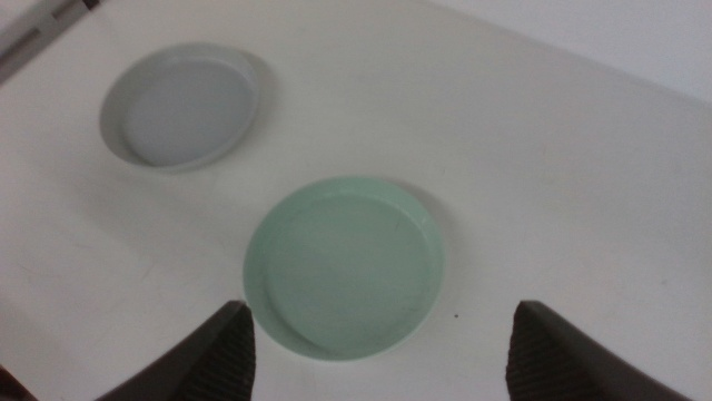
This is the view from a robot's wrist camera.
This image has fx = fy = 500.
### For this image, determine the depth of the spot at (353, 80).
23.4 in

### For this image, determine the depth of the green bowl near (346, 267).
18.4 in

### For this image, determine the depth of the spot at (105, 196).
21.7 in

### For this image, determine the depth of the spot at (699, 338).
16.0 in

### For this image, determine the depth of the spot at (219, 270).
19.2 in

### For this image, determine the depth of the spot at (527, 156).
20.2 in

